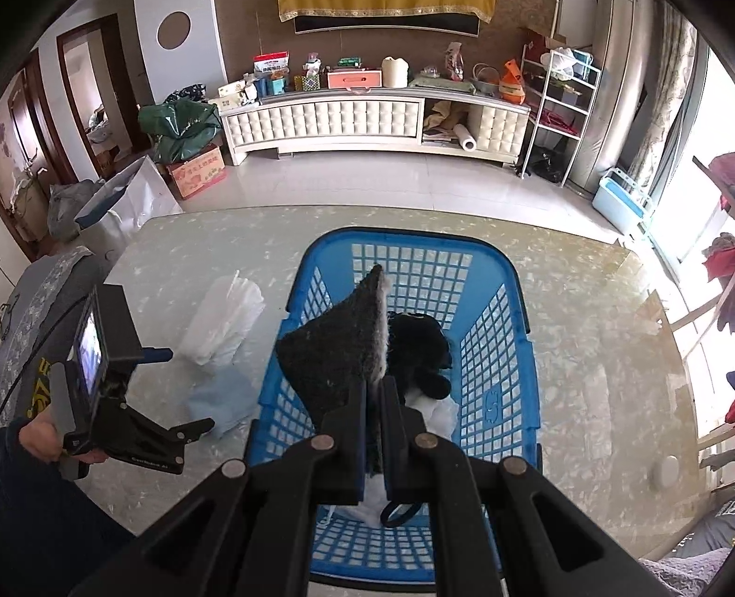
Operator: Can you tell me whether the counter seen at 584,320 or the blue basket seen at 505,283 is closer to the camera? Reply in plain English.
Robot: The nearer one is the blue basket.
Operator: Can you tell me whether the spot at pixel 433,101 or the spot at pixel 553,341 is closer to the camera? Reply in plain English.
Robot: The nearer one is the spot at pixel 553,341.
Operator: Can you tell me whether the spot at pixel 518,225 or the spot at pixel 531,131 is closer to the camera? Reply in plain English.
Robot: The nearer one is the spot at pixel 518,225.
